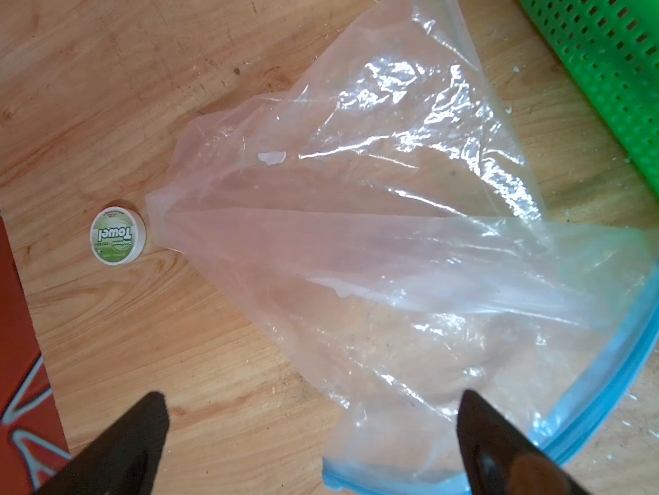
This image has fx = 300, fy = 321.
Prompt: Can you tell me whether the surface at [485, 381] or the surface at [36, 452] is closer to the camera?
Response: surface at [485, 381]

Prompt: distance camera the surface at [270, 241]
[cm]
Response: 23.9

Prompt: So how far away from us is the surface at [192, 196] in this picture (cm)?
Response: 24.5

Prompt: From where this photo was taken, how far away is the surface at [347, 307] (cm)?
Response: 23.3

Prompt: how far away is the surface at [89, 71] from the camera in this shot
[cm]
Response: 25.4

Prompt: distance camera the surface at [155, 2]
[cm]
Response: 24.8

